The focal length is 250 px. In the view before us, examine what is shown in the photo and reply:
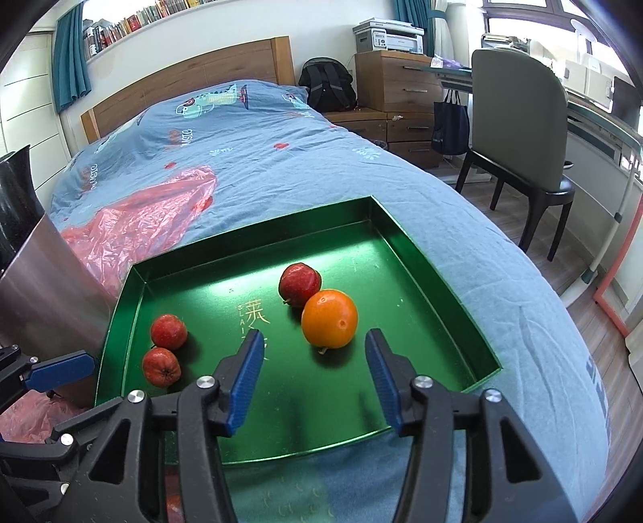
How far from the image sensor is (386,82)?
1095 mm

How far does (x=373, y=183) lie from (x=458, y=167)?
167.8cm

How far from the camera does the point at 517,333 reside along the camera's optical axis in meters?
0.14

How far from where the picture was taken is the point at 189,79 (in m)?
1.06

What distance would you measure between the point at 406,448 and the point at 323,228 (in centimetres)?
22.6

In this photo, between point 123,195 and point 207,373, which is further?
point 123,195

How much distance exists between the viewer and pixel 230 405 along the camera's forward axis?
0.07m

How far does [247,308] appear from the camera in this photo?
0.694 ft

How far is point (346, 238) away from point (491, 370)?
0.19 metres

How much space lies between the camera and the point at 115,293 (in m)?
0.23

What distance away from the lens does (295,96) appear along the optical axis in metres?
1.10

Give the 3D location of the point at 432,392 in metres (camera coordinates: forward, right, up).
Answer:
(0.069, 0.040, -0.041)

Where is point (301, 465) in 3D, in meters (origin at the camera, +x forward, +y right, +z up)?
(0.118, -0.008, -0.120)

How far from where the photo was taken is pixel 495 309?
0.540ft

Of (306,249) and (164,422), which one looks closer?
(164,422)

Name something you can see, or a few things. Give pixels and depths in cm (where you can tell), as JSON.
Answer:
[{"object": "green tray", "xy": [416, 273], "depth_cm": 20.2}, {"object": "chair", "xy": [518, 133]}, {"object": "steel kettle", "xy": [44, 281]}]

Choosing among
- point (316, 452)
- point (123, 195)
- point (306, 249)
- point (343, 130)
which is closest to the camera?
point (316, 452)

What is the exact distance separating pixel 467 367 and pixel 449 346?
2.2 centimetres
